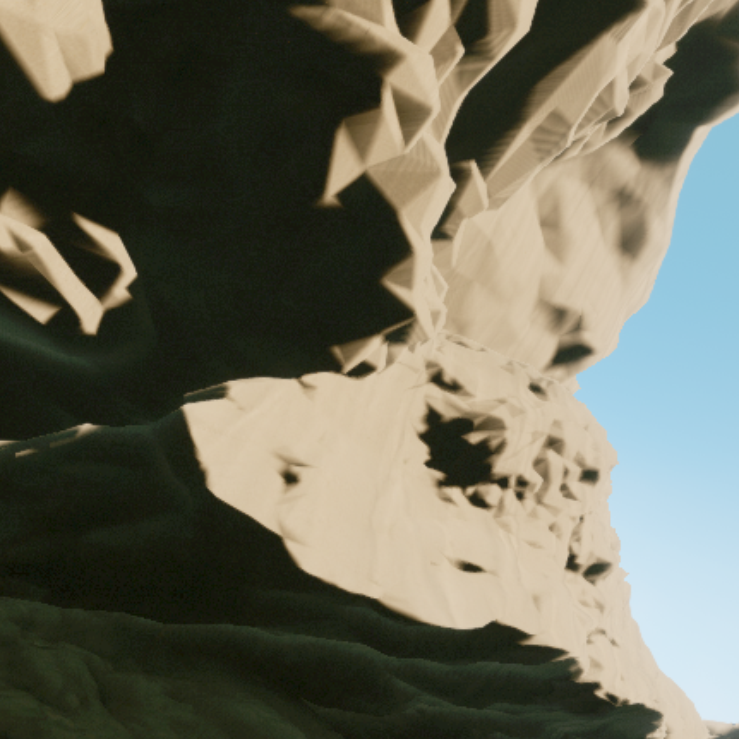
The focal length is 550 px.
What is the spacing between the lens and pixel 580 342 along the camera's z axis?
26.8 meters

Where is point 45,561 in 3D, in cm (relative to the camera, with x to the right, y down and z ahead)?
(-455, 274, 771)

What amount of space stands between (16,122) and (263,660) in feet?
49.5

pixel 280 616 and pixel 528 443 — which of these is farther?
pixel 528 443

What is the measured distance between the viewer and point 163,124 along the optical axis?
10970 mm

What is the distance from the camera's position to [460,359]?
17412mm

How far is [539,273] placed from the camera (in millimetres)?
23551

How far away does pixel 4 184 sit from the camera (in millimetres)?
9667

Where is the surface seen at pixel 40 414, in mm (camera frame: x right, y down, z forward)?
(-7757, 1141, 13346)

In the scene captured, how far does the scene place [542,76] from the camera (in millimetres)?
14944

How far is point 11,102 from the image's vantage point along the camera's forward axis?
30.9 feet

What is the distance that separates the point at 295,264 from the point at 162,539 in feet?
21.0

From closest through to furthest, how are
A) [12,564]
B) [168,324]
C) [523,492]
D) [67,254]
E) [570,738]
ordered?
1. [12,564]
2. [67,254]
3. [168,324]
4. [523,492]
5. [570,738]

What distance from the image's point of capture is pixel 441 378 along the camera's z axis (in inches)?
639

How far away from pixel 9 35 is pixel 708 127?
27.0 metres

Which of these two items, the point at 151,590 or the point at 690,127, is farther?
the point at 690,127

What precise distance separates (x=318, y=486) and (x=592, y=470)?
9920 millimetres

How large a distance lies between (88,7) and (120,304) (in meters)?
4.60

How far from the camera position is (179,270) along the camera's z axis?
1253 centimetres

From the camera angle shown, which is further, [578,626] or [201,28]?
[578,626]

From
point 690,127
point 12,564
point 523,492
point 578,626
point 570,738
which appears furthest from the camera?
point 690,127

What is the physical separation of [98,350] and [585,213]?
21382 millimetres

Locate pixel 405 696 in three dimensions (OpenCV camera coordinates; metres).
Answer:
(1.17, 10.60, 16.61)
